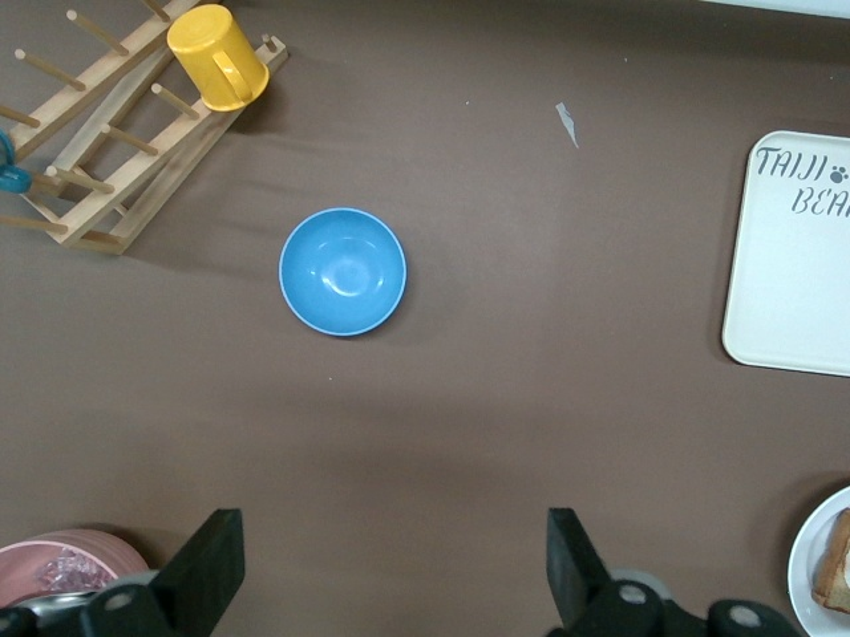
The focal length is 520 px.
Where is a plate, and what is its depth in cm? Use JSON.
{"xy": [343, 266], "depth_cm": 57.6}
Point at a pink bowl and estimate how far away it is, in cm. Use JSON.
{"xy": [21, 558], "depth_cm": 55.4}
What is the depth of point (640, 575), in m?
0.604
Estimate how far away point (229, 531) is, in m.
0.140
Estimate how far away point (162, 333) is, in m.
0.598
